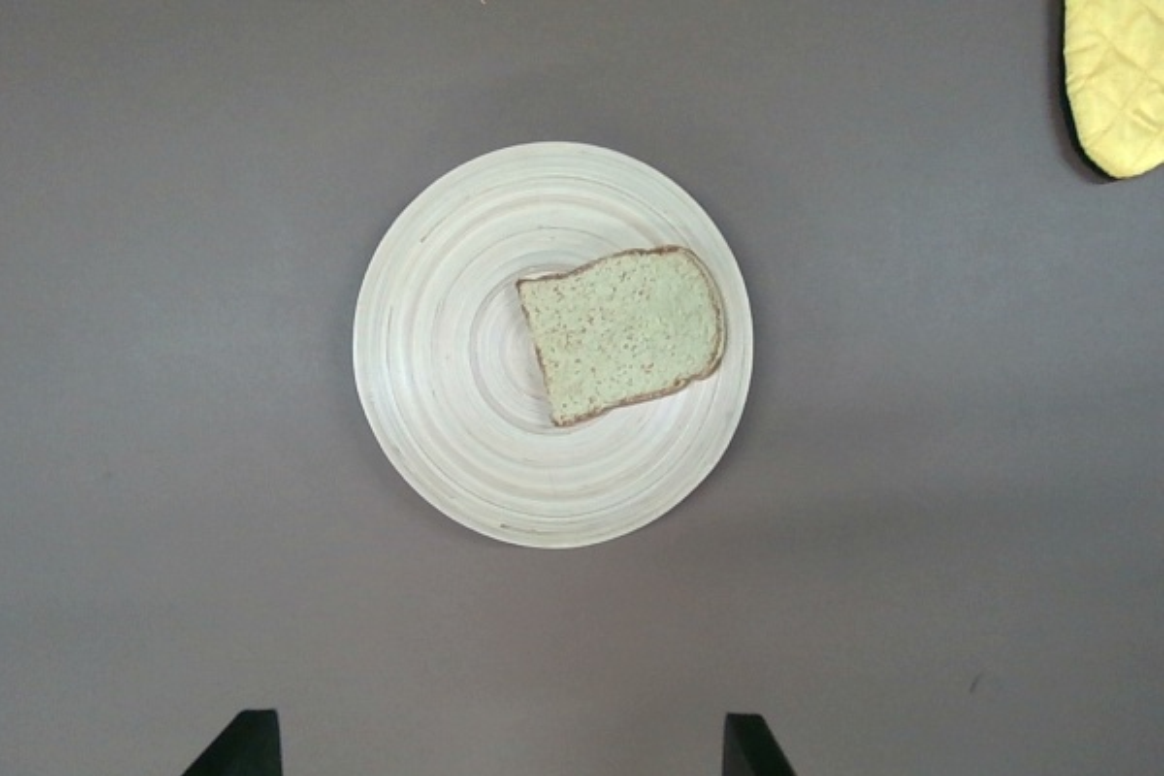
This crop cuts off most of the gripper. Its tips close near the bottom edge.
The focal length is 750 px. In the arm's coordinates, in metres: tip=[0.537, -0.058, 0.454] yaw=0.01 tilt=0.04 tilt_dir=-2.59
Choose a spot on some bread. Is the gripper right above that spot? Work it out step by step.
Bread: pixel (627, 328)
Going straight down, the gripper lands at: (554, 493)
Offset right in the image ≈ 0.058 m
Offset up in the image ≈ 0.126 m
Image right, in the arm's axes = (cos(yaw), sin(yaw)) = (cos(0.01), sin(0.01)) = (1.000, 0.010)
Image up, in the arm's axes = (-sin(yaw), cos(yaw)) = (-0.010, 1.000)
Move = offset right · image right + offset up · image up = 0.058 · (1.000, 0.010) + 0.126 · (-0.010, 1.000) = (0.057, 0.127) m
Goal = tip + move = (0.537, -0.058) + (0.057, 0.127) = (0.594, 0.069) m
Distance to move = √(0.057² + 0.127²) = 0.139 m
Lined up (within 0.02 m)? 0.139 ≥ 0.02, so no
